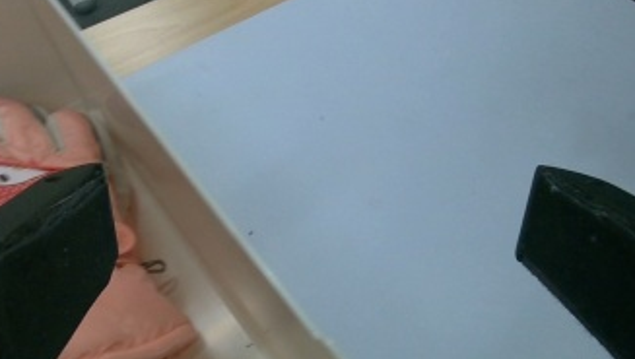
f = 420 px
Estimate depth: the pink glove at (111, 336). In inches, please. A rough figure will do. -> 7
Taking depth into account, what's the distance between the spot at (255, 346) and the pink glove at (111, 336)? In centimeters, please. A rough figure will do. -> 10
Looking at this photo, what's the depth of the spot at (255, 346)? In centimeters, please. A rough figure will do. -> 25
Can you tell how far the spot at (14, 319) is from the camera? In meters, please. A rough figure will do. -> 0.06
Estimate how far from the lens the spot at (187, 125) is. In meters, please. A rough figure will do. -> 0.32
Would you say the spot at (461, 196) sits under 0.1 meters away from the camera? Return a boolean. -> false
